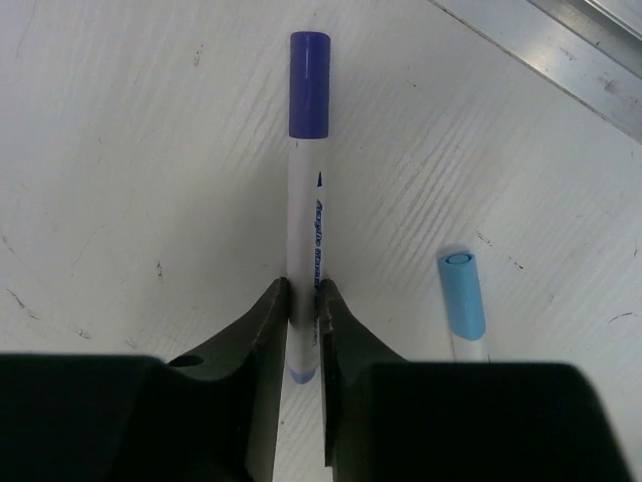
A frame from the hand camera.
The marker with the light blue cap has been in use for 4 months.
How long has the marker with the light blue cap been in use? 4 months
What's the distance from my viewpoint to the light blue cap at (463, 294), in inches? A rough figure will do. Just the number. 6
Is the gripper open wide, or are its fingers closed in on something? Its fingers are closed in around the white marker with the dark blue cap.
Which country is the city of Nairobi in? Nairobi is in Kenya.
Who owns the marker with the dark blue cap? I can't tell from the photo who owns it.
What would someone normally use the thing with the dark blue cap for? It looks like a marker, which is normally used for writing or drawing.
